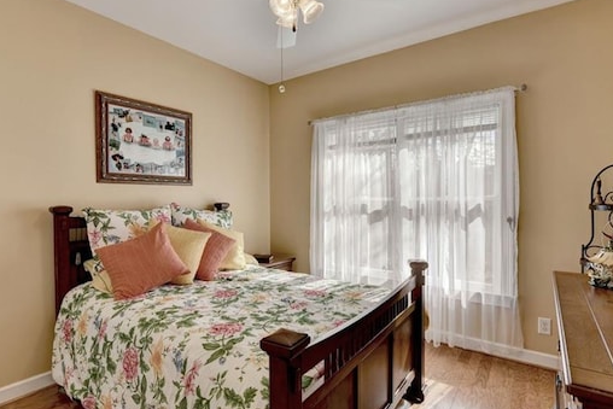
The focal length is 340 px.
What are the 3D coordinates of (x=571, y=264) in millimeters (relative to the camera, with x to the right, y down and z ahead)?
(1893, 434, 2482)

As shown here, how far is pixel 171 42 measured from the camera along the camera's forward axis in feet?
10.1

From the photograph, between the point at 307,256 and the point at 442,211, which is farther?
the point at 307,256

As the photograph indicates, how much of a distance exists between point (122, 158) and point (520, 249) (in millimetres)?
3234

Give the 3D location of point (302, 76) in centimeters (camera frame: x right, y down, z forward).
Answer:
(-5, -145, 388)

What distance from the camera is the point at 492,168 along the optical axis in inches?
107

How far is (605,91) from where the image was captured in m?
2.38

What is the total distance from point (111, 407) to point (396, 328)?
1550mm

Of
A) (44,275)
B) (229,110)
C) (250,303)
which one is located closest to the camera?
(250,303)

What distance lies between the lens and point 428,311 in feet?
9.85

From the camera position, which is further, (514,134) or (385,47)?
(385,47)

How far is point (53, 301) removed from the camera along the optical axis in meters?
2.35

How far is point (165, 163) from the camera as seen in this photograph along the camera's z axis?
3.04m

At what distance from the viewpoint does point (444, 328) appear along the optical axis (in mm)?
2926

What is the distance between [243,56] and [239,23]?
0.63m

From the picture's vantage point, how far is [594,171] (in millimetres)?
2413

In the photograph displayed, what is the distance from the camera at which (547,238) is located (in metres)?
2.57

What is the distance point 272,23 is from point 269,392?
2705mm

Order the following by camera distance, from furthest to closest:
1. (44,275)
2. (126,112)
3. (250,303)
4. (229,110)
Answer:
(229,110) > (126,112) > (44,275) > (250,303)

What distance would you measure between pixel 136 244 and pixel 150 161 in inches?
38.6

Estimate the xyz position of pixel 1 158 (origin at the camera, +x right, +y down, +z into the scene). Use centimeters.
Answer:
(-195, -29, 212)

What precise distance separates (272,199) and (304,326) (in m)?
2.68

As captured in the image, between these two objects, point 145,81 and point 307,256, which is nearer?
point 145,81
